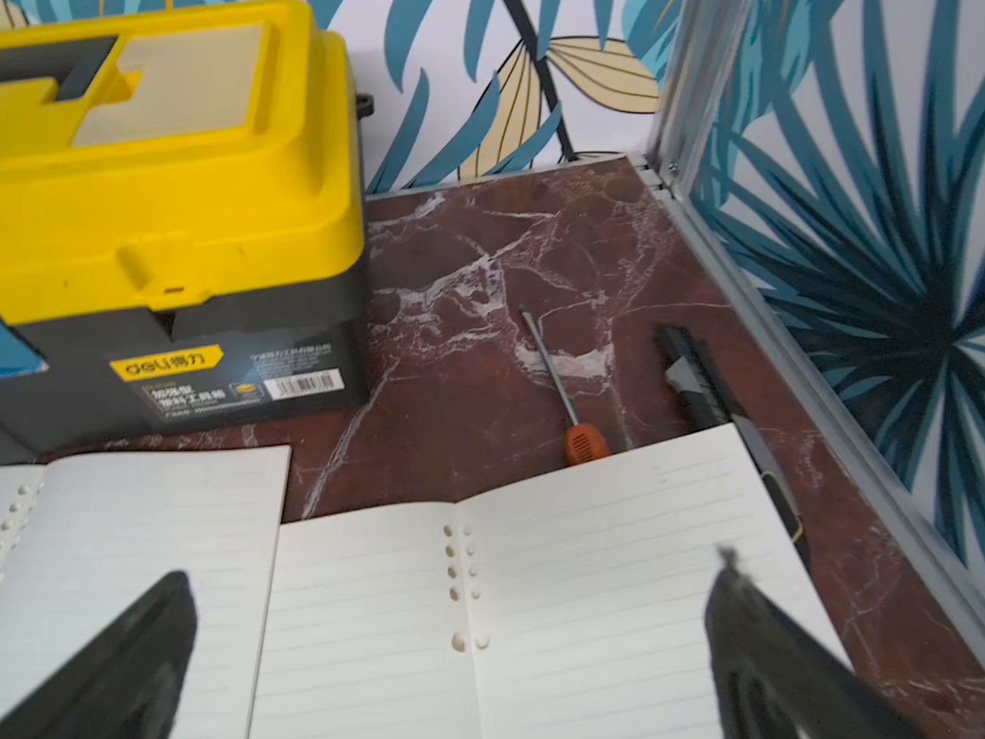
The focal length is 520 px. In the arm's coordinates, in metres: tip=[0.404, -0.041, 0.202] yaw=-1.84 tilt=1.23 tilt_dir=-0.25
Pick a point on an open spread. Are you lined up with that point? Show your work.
Open spread: at (518, 605)
Where the gripper would land if it went straight down: (468, 731)
Error right in the image ≈ 0.025 m
Error up in the image ≈ 0.044 m
Image right, in the arm's axes = (cos(yaw), sin(yaw)) = (cos(-1.84), sin(-1.84)) = (-0.266, -0.964)
Image up, in the arm's axes = (-sin(yaw), cos(yaw)) = (0.964, -0.266)
Move = error right · image right + error up · image up = 0.025 · (-0.266, -0.964) + 0.044 · (0.964, -0.266) = (0.036, -0.036) m
New position = tip + move = (0.404, -0.041) + (0.036, -0.036) = (0.440, -0.077) m
Length of the move = √(0.036² + (-0.036)²) = 0.051 m
Lined up (within 0.02 m)? 0.051 ≥ 0.02, so no
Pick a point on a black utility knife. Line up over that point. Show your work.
Black utility knife: at (705, 383)
Where the gripper would land if it went straight down: (468, 731)
Error right in the image ≈ 0.147 m
Error up in the image ≈ 0.157 m
Image right, in the arm's axes = (cos(yaw), sin(yaw)) = (cos(-1.84), sin(-1.84)) = (-0.266, -0.964)
Image up, in the arm's axes = (-sin(yaw), cos(yaw)) = (0.964, -0.266)
Move = error right · image right + error up · image up = 0.147 · (-0.266, -0.964) + 0.157 · (0.964, -0.266) = (0.112, -0.183) m
New position = tip + move = (0.404, -0.041) + (0.112, -0.183) = (0.516, -0.224) m
Length of the move = √(0.112² + (-0.183)²) = 0.215 m
Lined up before the move (within 0.02 m)? 0.215 ≥ 0.02, so no
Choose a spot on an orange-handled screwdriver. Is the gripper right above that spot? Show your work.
Orange-handled screwdriver: at (561, 390)
Where the gripper would land if it went straight down: (468, 731)
Error right in the image ≈ 0.061 m
Error up in the image ≈ 0.156 m
Image right, in the arm's axes = (cos(yaw), sin(yaw)) = (cos(-1.84), sin(-1.84)) = (-0.266, -0.964)
Image up, in the arm's axes = (-sin(yaw), cos(yaw)) = (0.964, -0.266)
Move = error right · image right + error up · image up = 0.061 · (-0.266, -0.964) + 0.156 · (0.964, -0.266) = (0.134, -0.100) m
New position = tip + move = (0.404, -0.041) + (0.134, -0.100) = (0.538, -0.141) m
Length of the move = √(0.134² + (-0.100)²) = 0.167 m
Lined up (within 0.02 m)? 0.167 ≥ 0.02, so no
